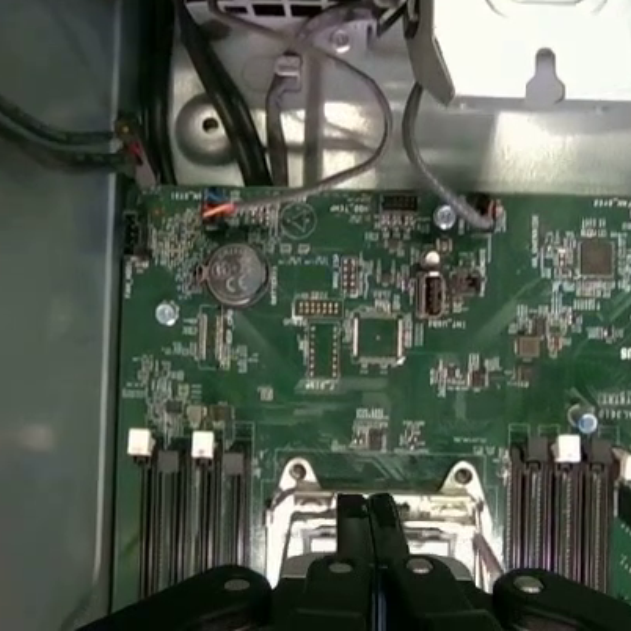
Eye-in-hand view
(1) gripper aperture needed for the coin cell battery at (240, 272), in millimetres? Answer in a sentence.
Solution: The true width of the coin cell battery at (240, 272) is 21 mm.
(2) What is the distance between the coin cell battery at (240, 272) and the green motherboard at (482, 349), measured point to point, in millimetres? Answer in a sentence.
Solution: The real-world distance between the coin cell battery at (240, 272) and the green motherboard at (482, 349) is approximately 86 mm.
